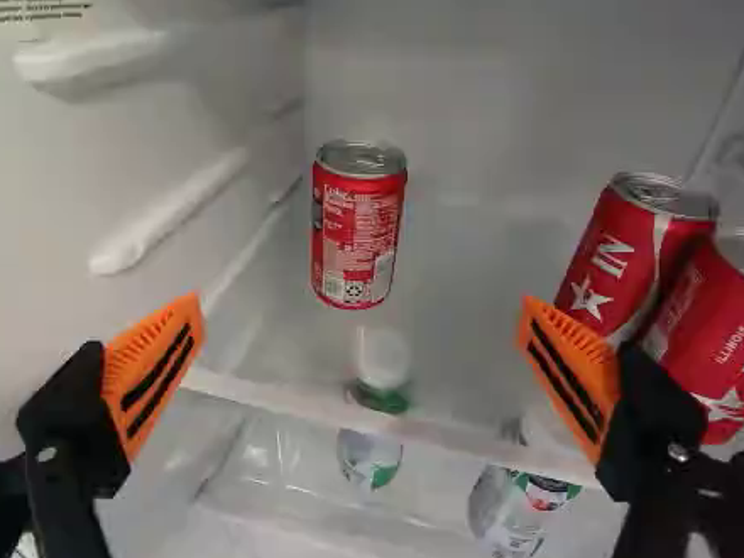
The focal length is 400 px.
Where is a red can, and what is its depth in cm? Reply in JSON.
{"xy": [359, 227], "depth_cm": 23.8}
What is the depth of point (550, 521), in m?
0.267
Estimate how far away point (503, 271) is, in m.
0.451
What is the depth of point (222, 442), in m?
0.349
